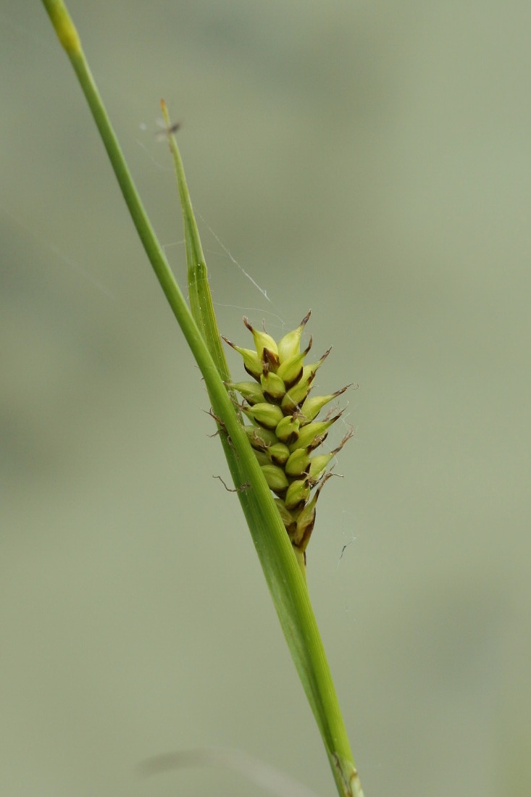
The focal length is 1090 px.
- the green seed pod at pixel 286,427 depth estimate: 3.2 inches
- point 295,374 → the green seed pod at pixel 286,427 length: 0.2 inches
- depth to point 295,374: 3.3 inches
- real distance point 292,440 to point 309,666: 0.7 inches
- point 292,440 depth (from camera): 3.3 inches
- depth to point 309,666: 3.0 inches
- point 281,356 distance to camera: 3.3 inches
